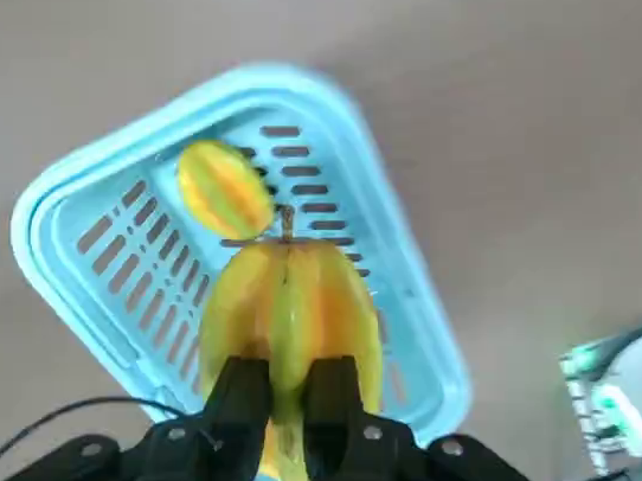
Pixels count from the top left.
Q: Panning which way, right or left, would be sensible if you want the fruit located at [223, 188] centred in the shot?
A: left
Q: If someone looks at a mirrored copy of this photo, which side, right or left, should they search for the basket located at [107, 242]?
A: right
